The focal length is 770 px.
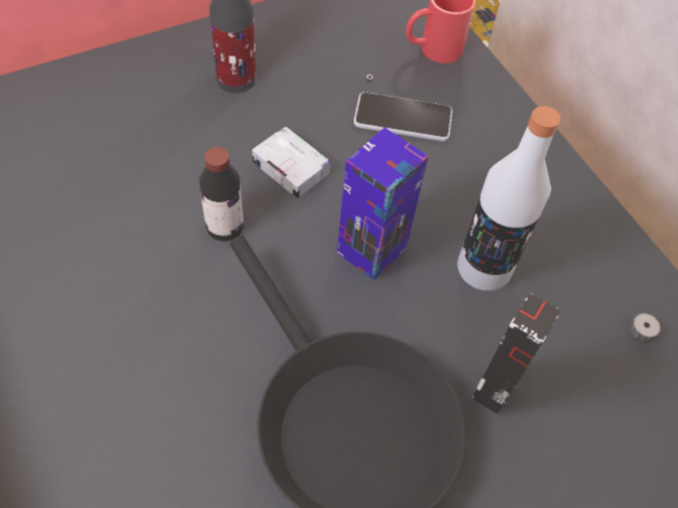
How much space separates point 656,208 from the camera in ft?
4.79

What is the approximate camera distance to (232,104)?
120.8 cm

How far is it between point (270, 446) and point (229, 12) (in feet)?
1.99

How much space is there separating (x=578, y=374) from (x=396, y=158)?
368 millimetres

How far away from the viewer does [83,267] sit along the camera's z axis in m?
1.03

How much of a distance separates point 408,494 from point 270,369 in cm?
22.6

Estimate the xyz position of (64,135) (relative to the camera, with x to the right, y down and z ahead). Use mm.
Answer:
(-413, -178, 1155)

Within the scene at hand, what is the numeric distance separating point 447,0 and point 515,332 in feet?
2.22

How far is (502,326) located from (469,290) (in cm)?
6.6

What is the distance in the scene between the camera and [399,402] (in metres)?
0.95

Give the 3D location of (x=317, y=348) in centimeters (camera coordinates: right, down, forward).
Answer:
(-2.7, 11.6, 94.5)

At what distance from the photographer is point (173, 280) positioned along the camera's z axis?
1029mm

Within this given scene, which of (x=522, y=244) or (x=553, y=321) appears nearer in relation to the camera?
(x=553, y=321)

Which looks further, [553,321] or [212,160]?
[212,160]

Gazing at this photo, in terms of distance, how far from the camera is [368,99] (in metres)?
1.22

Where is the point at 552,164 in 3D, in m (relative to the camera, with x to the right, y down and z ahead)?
(0.326, -0.136, 1.178)

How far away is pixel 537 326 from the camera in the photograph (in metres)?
0.80

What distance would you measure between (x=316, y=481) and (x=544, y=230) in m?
0.49

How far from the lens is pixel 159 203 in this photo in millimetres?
1097

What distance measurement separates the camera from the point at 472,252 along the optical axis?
100.2 centimetres
